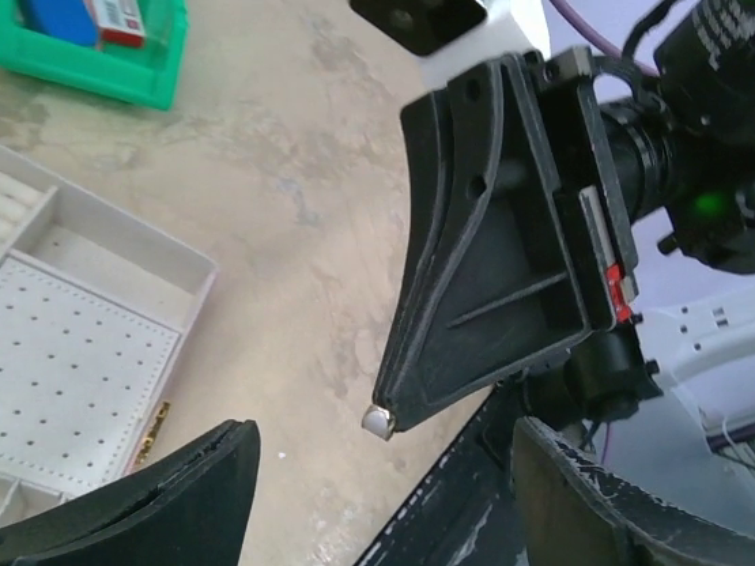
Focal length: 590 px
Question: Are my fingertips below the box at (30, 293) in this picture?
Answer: Yes.

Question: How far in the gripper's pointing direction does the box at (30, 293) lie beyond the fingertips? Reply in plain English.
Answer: Approx. 0.140 m.

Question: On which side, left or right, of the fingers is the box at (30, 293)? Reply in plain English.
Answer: Pretty sure it's left.

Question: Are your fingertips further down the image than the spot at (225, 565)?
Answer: No.

